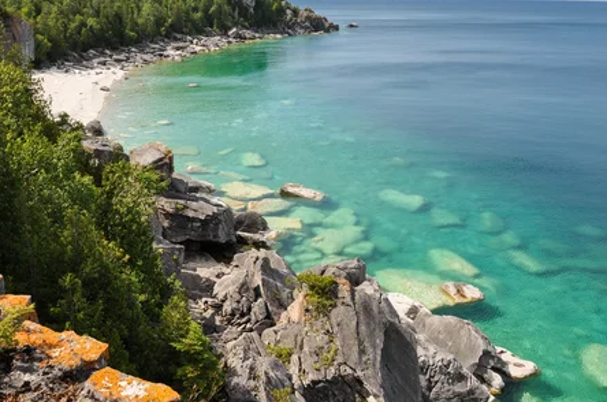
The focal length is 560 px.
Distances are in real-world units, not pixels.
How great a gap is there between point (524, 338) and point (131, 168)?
26188 mm

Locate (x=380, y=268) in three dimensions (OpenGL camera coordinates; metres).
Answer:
(5.92, -5.16, -42.73)

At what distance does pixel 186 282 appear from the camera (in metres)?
33.8

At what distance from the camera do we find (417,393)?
24.1 m

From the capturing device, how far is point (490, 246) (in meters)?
46.8

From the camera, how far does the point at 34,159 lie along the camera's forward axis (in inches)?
1036

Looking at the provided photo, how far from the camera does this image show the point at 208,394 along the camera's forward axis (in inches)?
734

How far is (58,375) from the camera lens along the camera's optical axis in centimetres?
1280

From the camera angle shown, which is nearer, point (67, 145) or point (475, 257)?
point (67, 145)

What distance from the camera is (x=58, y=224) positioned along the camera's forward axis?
23.1m

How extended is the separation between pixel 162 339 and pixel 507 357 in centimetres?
2087

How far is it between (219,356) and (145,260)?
7.82 m

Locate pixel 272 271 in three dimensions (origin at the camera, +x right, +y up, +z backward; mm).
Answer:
(-1735, -4006, -32214)

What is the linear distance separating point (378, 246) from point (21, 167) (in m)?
28.6

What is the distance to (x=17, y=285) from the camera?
20.0 metres

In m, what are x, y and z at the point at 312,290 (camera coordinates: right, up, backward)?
(0.41, -4.01, -25.27)

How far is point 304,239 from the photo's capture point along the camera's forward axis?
151ft

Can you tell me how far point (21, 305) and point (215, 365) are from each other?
290 inches

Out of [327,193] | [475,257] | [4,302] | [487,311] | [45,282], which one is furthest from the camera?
[327,193]

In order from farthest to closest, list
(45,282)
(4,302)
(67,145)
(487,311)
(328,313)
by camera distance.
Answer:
(487,311)
(67,145)
(328,313)
(45,282)
(4,302)

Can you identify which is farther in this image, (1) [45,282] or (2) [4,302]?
(1) [45,282]

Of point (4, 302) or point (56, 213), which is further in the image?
point (56, 213)

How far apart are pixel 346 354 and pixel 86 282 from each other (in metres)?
10.4
